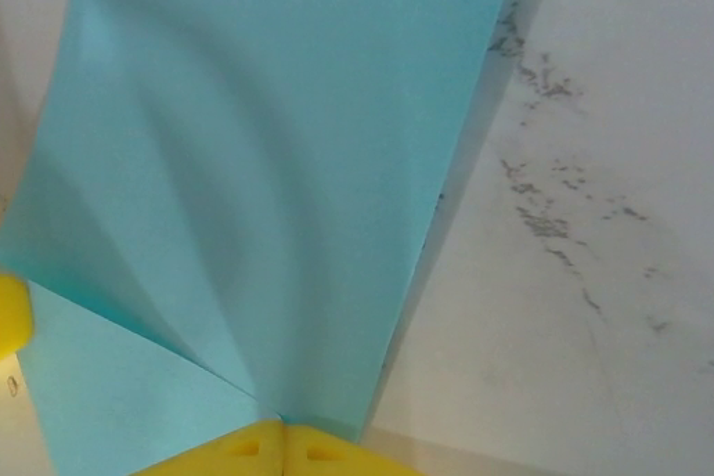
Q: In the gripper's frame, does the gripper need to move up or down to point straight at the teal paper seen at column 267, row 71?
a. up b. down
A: a
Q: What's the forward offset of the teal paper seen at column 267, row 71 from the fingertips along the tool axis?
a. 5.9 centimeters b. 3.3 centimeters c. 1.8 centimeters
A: b
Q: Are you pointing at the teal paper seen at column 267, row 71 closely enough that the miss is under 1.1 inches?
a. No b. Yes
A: a
